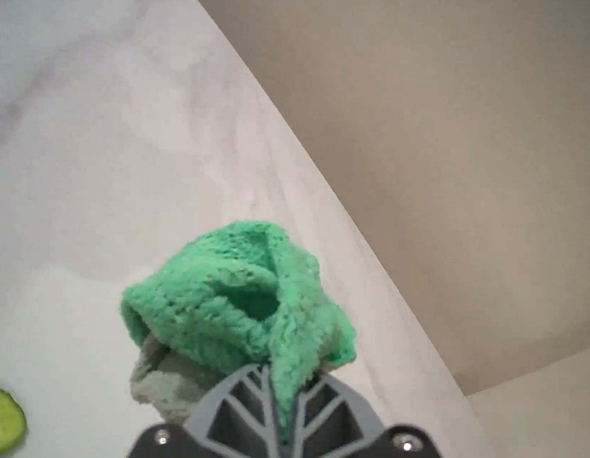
Range to point (45, 210) in centimeters? Return JSON.
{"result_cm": 19.4}
What's the distance from my viewpoint to point (500, 398) in centimeters? Return JSON.
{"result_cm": 97.2}
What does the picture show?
A gripper holds a crumpled, fuzzy green and grey cloth over a pale marbled surface, with part of a green object at the left edge.
Distance of point (223, 280) from the lens in centimeters? Return JSON.
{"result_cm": 10.4}
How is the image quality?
Slightly soft, with fairly even light.
Camera distance of the small teal-green fuzzy cloth at (234, 311) in centimeters? Return JSON.
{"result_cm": 10.1}
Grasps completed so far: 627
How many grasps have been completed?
627 grasps have been completed.
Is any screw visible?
Yes, there are screws on the gripper.
